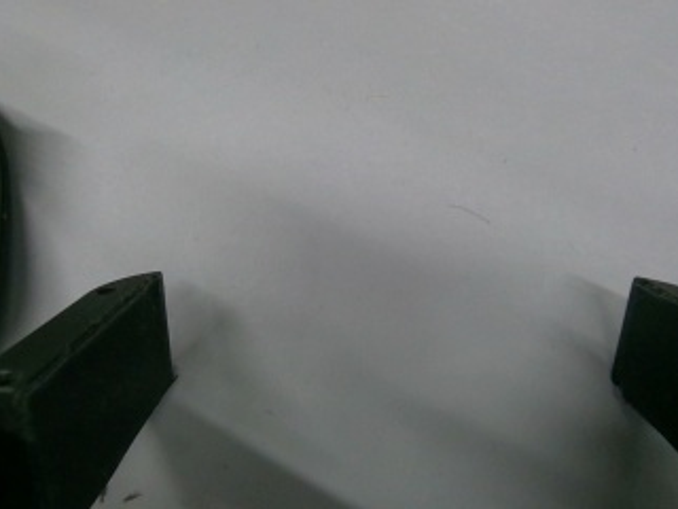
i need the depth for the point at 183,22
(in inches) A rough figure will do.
around 6 in
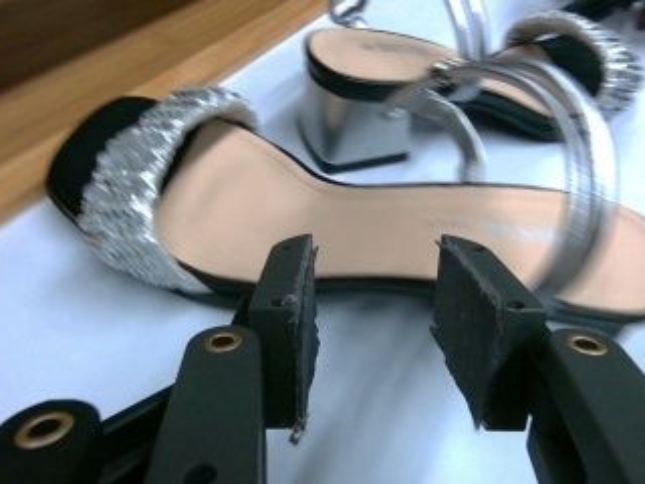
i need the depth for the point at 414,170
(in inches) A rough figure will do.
around 9 in
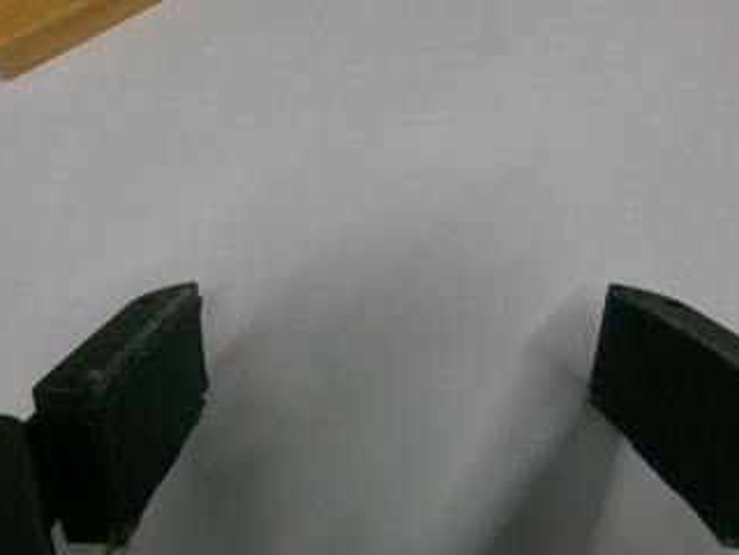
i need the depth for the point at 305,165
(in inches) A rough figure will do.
around 5 in
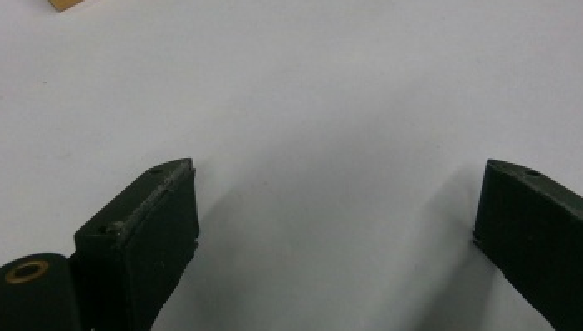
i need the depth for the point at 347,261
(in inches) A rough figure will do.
around 4 in
